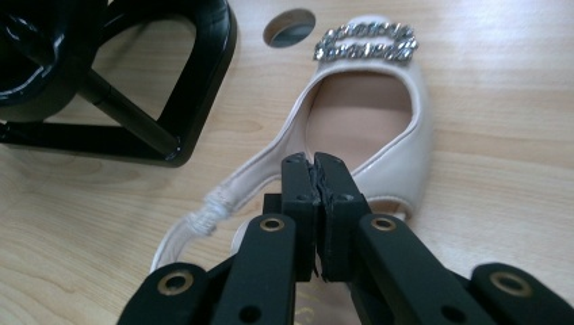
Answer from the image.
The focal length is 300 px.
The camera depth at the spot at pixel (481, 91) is 178 mm.
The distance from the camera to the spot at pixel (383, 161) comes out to 134 mm.
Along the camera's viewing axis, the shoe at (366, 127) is 178 mm out.
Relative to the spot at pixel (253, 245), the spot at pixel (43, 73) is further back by 82 mm.
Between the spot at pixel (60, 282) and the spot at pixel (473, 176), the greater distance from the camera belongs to the spot at pixel (60, 282).
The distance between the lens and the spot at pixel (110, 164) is 262 mm.
